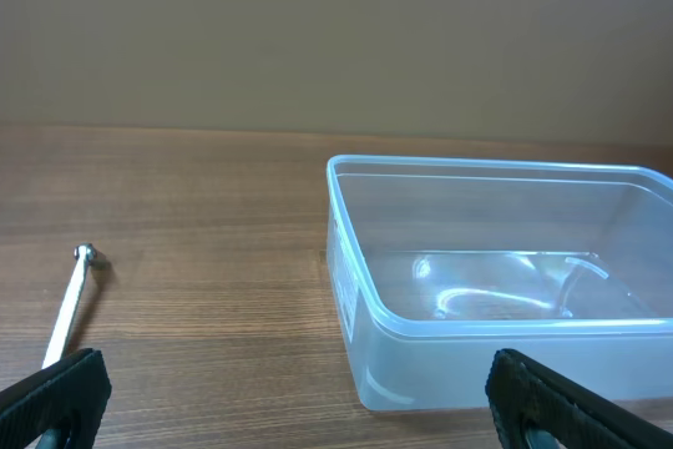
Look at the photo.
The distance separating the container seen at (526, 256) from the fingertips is 15.0 inches.
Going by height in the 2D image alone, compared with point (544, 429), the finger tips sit higher.
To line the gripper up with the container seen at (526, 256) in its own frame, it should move 8.9 inches to the right and 5.2 inches down.
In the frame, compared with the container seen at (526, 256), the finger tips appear lower.
